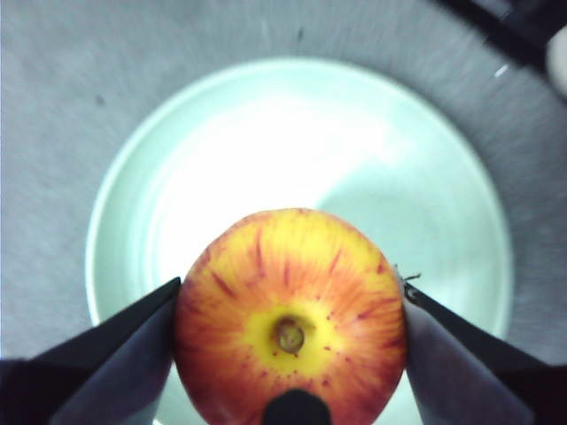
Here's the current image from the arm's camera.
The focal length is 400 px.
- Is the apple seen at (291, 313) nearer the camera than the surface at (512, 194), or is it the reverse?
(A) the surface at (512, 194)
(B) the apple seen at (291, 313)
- B
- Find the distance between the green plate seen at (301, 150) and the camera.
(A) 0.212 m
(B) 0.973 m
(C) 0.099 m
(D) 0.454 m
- A
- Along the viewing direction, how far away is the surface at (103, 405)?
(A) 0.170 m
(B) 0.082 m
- B
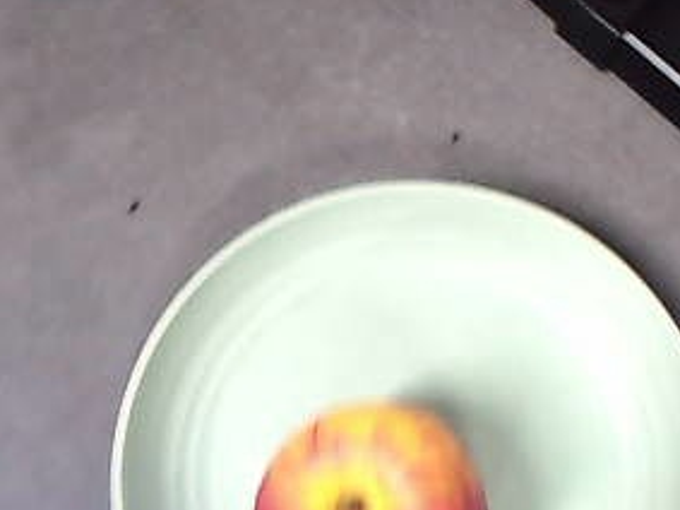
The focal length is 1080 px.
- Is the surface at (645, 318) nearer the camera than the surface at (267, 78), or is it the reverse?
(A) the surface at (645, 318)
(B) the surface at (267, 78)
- A
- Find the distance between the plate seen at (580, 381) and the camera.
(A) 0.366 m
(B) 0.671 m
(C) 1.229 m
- A
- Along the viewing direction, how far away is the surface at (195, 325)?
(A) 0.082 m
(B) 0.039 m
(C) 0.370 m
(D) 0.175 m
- C
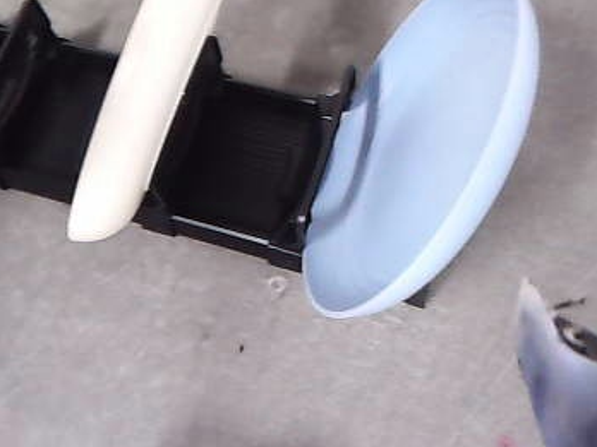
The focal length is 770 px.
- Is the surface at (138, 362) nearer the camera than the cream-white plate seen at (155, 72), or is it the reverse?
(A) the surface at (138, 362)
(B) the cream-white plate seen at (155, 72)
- B
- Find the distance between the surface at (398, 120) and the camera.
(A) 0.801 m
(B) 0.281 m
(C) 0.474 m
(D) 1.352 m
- C
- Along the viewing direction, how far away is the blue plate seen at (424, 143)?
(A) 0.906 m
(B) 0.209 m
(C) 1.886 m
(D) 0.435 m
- D
